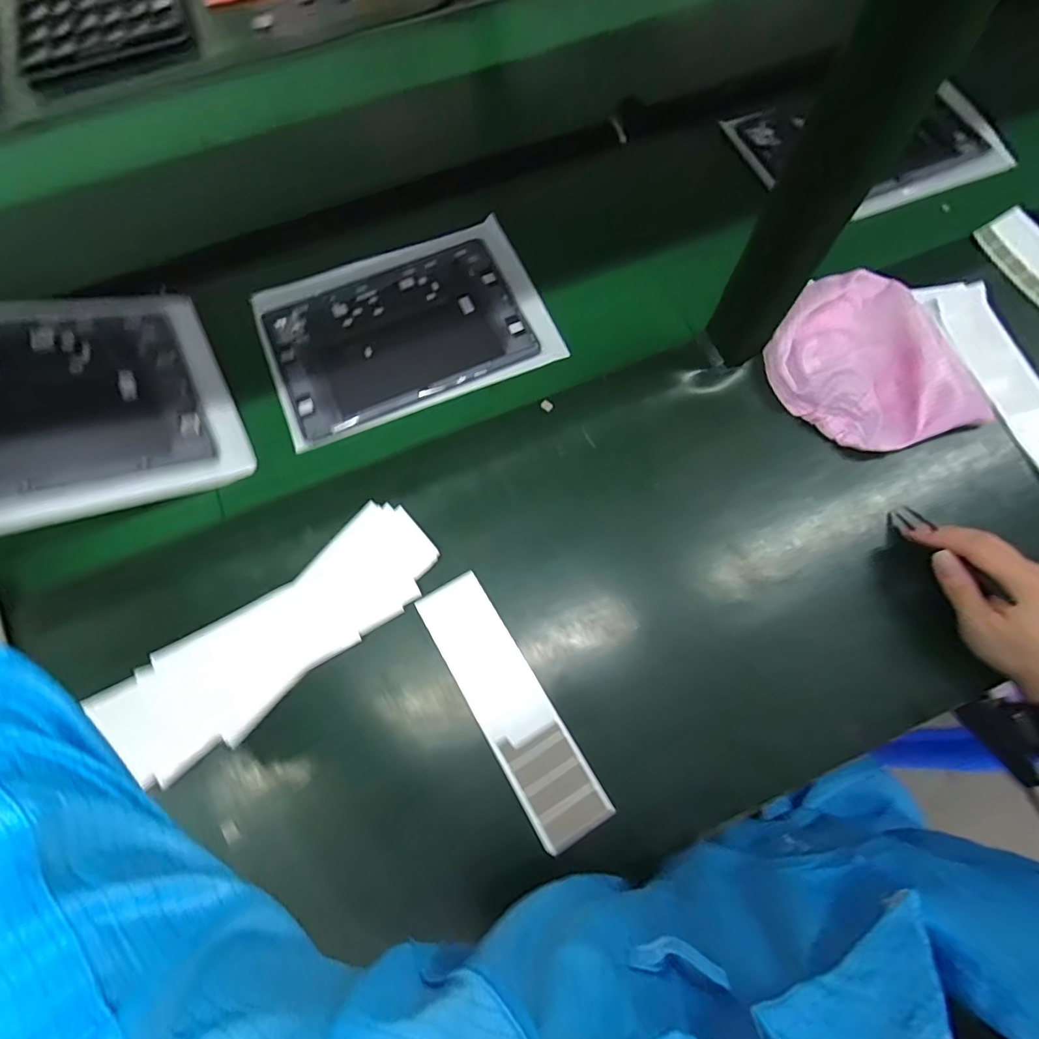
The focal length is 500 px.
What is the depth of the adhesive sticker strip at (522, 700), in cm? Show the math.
Edge pixels: (435, 590), (583, 837)
Actual size ≈ 23.8 cm
Size in pixels = √((583 − 435)² + (837 − 590)²) = 288 px
Distance from the camera = focal length × actual size / size in pixels = 500 × 23.8 / 288 = 41.3 cm
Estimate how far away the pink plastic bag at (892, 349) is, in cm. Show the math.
Edge pixels: (809, 282), (917, 444)
Actual size ≈ 18.8 cm
Size in pixels = √((917 − 809)² + (444 − 282)²) = 195 px
Distance from the camera = focal length × actual size / size in pixels = 500 × 18.8 / 195 = 48.2 cm
